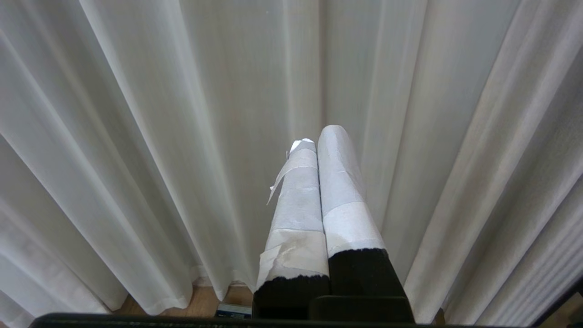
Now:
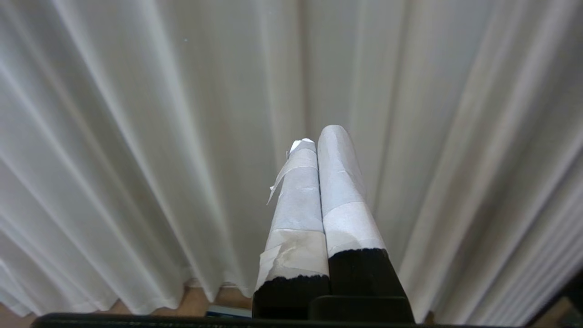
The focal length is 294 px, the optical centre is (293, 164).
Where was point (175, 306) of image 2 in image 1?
[184, 305]
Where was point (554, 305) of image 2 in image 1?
[565, 302]
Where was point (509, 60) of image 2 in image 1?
[531, 59]
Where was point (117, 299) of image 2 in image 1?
[127, 300]
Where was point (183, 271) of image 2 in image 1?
[192, 270]
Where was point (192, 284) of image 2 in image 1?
[201, 283]
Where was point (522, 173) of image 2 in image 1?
[539, 171]
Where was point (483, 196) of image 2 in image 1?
[500, 194]
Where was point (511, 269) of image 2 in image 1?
[525, 266]
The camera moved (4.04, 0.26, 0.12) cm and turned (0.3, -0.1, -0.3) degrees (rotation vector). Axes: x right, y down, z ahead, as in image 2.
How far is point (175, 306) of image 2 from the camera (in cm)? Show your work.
In image 1: (184, 305)
Lens distortion: small
Without the rotation = (184, 305) rotated by (-0.3, 0.1, 0.3) degrees = (184, 306)
Parallax in x = 184 - 175 = 9 px, too small to triangulate
Estimated depth ≈ 117.0 cm
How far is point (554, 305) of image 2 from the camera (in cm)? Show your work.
In image 1: (565, 302)
Lens distortion: small
Without the rotation = (565, 302) rotated by (-0.3, 0.1, 0.3) degrees = (566, 306)
Parallax in x = 566 - 554 = 12 px
Pixels from centre = 566 - 293 = 273 px
Depth = (focal length × move right - pixels from centre × move ahead) / parallax = (294 × 4.04 - 273 × 0.12) / 12 = (1187.76 - 32.76) / 12 = 1155 / 12 = 96.2 cm
